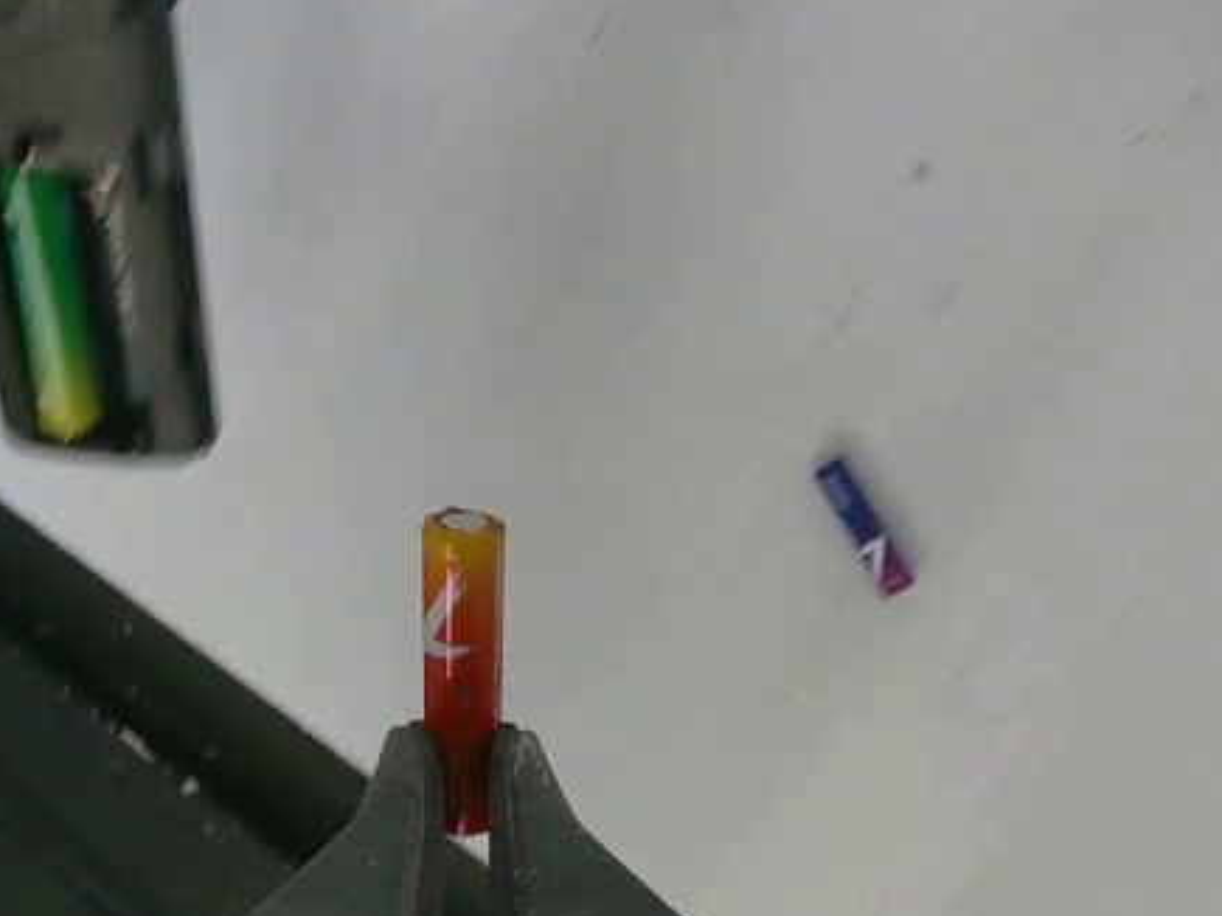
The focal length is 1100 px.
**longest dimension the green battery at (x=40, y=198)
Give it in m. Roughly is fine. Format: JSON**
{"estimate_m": 0.04}

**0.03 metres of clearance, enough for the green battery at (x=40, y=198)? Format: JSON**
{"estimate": true}

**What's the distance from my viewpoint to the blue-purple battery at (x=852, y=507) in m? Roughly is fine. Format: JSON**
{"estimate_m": 0.32}

